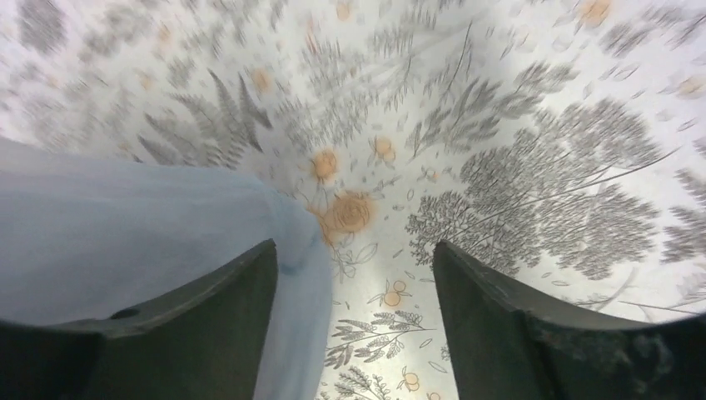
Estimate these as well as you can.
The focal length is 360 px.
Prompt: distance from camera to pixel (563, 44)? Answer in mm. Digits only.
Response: 211

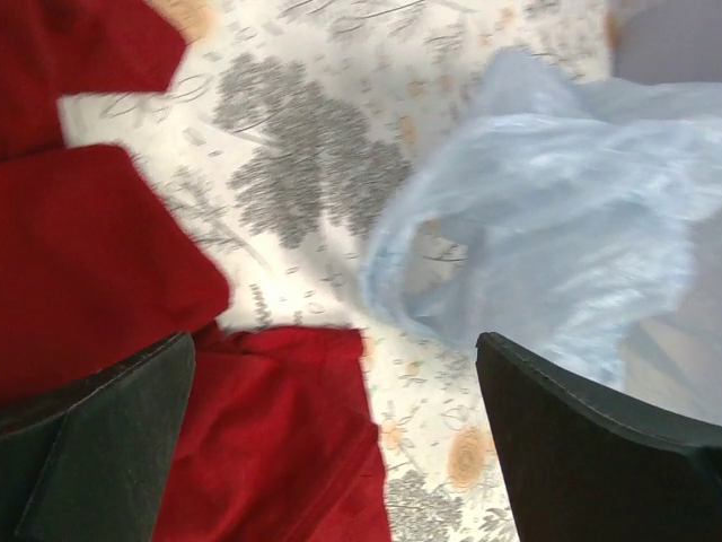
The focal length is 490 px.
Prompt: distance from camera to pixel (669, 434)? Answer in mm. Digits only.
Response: 71

